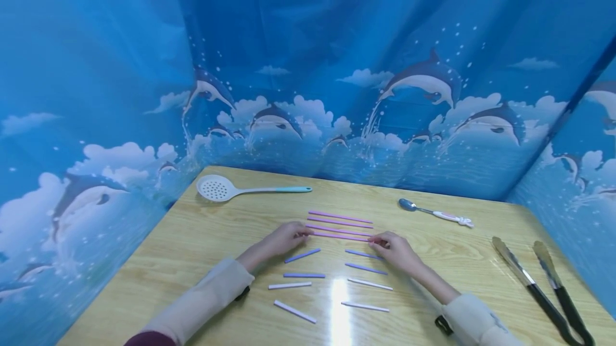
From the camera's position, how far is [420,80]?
1.674 feet

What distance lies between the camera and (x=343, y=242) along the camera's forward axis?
1.810ft

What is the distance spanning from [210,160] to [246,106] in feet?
0.807

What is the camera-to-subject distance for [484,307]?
1.137ft

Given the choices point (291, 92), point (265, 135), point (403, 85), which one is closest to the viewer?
point (403, 85)

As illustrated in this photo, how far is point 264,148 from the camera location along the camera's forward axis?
71.6cm

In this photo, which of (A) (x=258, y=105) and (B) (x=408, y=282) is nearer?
(B) (x=408, y=282)

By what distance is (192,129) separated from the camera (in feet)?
2.014

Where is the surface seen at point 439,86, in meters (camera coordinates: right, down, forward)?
(0.289, -0.213, 0.504)

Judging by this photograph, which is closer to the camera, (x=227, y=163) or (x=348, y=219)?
(x=348, y=219)

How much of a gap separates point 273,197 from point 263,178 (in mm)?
101

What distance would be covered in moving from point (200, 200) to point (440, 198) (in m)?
0.689

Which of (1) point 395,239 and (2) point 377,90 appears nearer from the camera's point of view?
(1) point 395,239

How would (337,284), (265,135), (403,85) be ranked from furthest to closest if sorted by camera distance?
1. (265,135)
2. (403,85)
3. (337,284)

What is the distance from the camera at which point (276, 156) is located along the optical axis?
0.730m

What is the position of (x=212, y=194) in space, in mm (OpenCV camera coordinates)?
(-264, 65, 631)

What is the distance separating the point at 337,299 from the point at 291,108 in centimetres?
51.8

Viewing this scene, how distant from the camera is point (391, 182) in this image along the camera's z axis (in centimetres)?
70.6

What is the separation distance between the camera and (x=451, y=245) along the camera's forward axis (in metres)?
0.558

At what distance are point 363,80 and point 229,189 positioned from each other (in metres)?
0.477

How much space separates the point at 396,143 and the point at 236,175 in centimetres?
49.4

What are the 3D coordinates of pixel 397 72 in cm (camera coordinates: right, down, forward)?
(20.1, -25.2, 51.6)

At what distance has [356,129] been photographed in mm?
622
